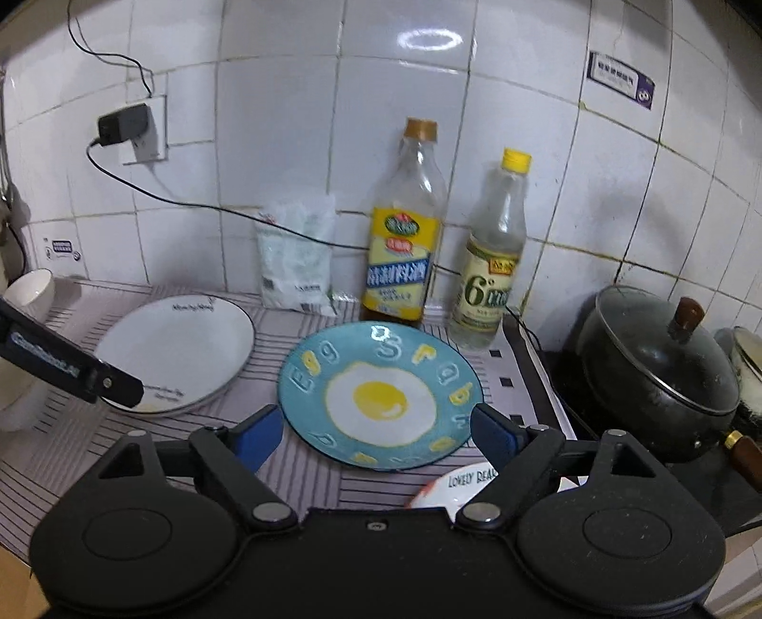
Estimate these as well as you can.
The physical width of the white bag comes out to 9.1cm.
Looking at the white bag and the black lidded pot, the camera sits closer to the black lidded pot.
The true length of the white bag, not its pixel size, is 13.7cm.
